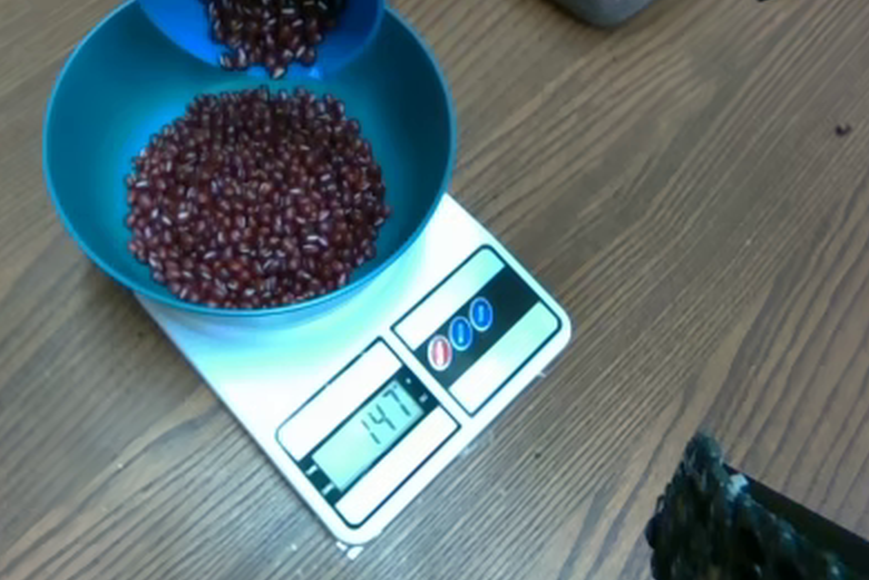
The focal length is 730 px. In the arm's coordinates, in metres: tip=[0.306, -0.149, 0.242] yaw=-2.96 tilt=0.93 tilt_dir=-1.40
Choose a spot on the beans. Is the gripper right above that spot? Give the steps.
Beans: at (257, 199)
Where the gripper would land: (316, 567)
Error right in the picture ~ -0.029 m
Error up in the picture ~ 0.150 m
Picture right, in the arm's axes = (cos(yaw), sin(yaw)) = (cos(-2.96), sin(-2.96)) = (-0.984, -0.181)
Picture up, in the arm's axes = (-sin(yaw), cos(yaw)) = (0.181, -0.984)
Move = error right * picture right + error up * picture up = -0.029 * (-0.984, -0.181) + 0.150 * (0.181, -0.984) = (0.056, -0.142) m
Goal = tip + move = (0.306, -0.149) + (0.056, -0.142) = (0.362, -0.291) m
Distance to move = sqrt(0.056**2 + (-0.142)**2) = 0.153 m
Lined up (within 0.02 m)? 0.153 >= 0.02, so no
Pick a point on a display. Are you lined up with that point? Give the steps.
Display: at (384, 422)
Where the gripper would land: (316, 567)
Error right in the picture ~ 0.029 m
Error up in the picture ~ 0.060 m
Picture right, in the arm's axes = (cos(yaw), sin(yaw)) = (cos(-2.96), sin(-2.96)) = (-0.984, -0.181)
Picture up, in the arm's axes = (-sin(yaw), cos(yaw)) = (0.181, -0.984)
Move = error right * picture right + error up * picture up = 0.029 * (-0.984, -0.181) + 0.060 * (0.181, -0.984) = (-0.018, -0.064) m
Goal = tip + move = (0.306, -0.149) + (-0.018, -0.064) = (0.288, -0.213) m
Distance to move = sqrt((-0.018)**2 + (-0.064)**2) = 0.066 m
Lined up (within 0.02 m)? 0.066 >= 0.02, so no
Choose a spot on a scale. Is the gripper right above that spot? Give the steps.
Scale: at (518, 308)
Where the gripper would land: (316, 567)
Error right in the picture ~ 0.096 m
Error up in the picture ~ 0.114 m
Picture right, in the arm's axes = (cos(yaw), sin(yaw)) = (cos(-2.96), sin(-2.96)) = (-0.984, -0.181)
Picture up, in the arm's axes = (-sin(yaw), cos(yaw)) = (0.181, -0.984)
Move = error right * picture right + error up * picture up = 0.096 * (-0.984, -0.181) + 0.114 * (0.181, -0.984) = (-0.074, -0.130) m
Goal = tip + move = (0.306, -0.149) + (-0.074, -0.130) = (0.232, -0.279) m
Distance to move = sqrt((-0.074)**2 + (-0.130)**2) = 0.150 m
Lined up (within 0.02 m)? 0.150 >= 0.02, so no
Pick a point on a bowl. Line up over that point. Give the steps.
Bowl: at (94, 166)
Where the gripper would land: (316, 567)
Error right in the picture ~ -0.102 m
Error up in the picture ~ 0.160 m
Picture right, in the arm's axes = (cos(yaw), sin(yaw)) = (cos(-2.96), sin(-2.96)) = (-0.984, -0.181)
Picture up, in the arm's axes = (-sin(yaw), cos(yaw)) = (0.181, -0.984)
Move = error right * picture right + error up * picture up = -0.102 * (-0.984, -0.181) + 0.160 * (0.181, -0.984) = (0.129, -0.139) m
Goal = tip + move = (0.306, -0.149) + (0.129, -0.139) = (0.435, -0.288) m
Distance to move = sqrt(0.129**2 + (-0.139)**2) = 0.190 m
Lined up before the move (within 0.02 m)? 0.190 >= 0.02, so no
